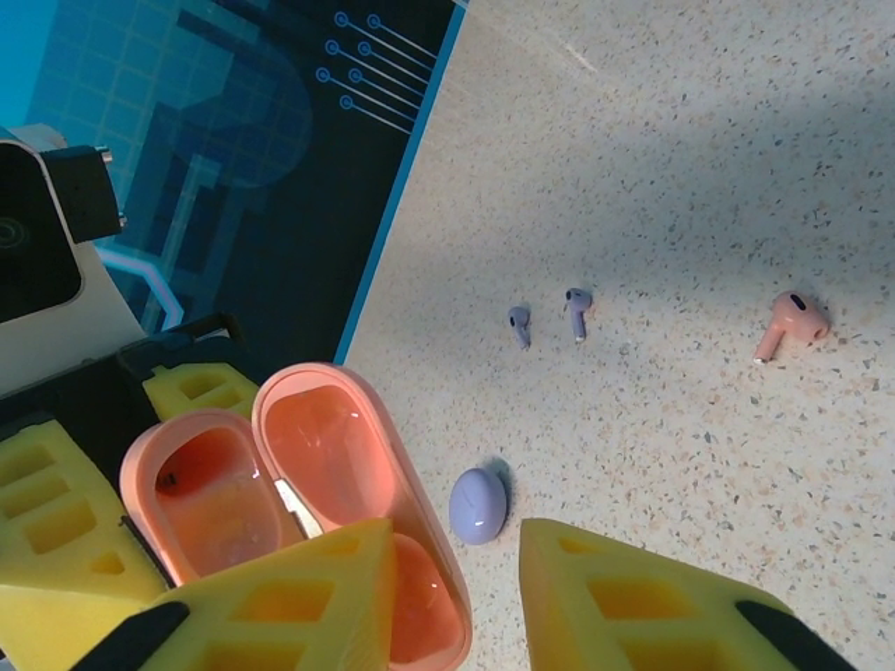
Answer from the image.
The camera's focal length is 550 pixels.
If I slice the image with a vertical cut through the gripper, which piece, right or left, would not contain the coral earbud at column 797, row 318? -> Left.
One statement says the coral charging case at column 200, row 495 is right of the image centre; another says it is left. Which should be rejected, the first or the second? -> The first.
